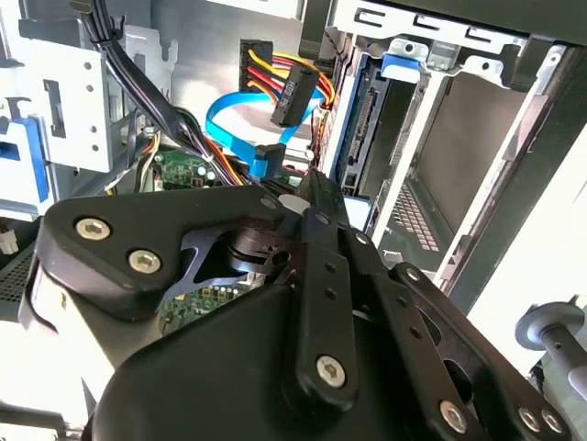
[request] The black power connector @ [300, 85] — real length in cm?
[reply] It measures roughly 2.4 cm.
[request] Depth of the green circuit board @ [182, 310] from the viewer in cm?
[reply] Its depth is about 45.0 cm.
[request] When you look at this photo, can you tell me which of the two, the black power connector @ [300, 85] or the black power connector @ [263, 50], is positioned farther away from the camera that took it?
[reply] My answer is the black power connector @ [263, 50].
